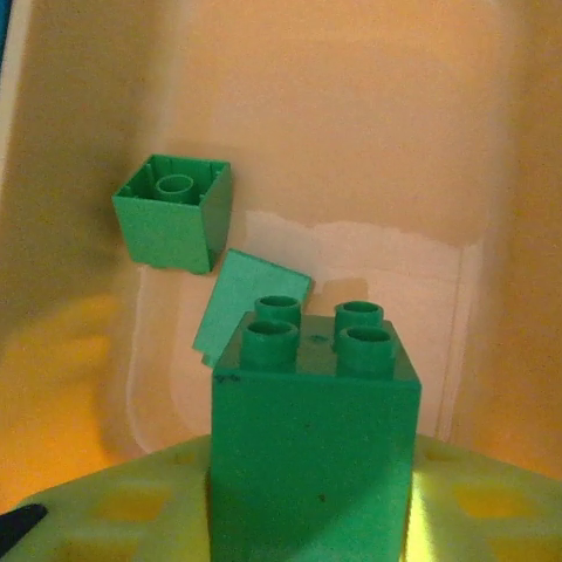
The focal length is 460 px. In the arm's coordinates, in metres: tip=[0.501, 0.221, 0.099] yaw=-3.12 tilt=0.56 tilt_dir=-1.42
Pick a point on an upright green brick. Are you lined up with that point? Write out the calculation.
Upright green brick: at (315, 445)
Going straight down, the gripper lands at: (305, 455)
Offset right in the image ≈ 0.003 m
Offset up in the image ≈ 0.007 m
Image right, in the arm's axes = (cos(yaw), sin(yaw)) = (cos(-3.12), sin(-3.12)) = (-1.000, -0.022)
Image up, in the arm's axes = (-sin(yaw), cos(yaw)) = (0.022, -1.000)
Move = offset right × image right + offset up × image up = 0.003 × (-1.000, -0.022) + 0.007 × (0.022, -1.000) = (-0.003, -0.007) m
Goal = tip + move = (0.501, 0.221) + (-0.003, -0.007) = (0.498, 0.214) m
Length of the move = √((-0.003)² + (-0.007)²) = 0.008 m
Lined up (within 0.02 m)? 0.008 < 0.02, so yes
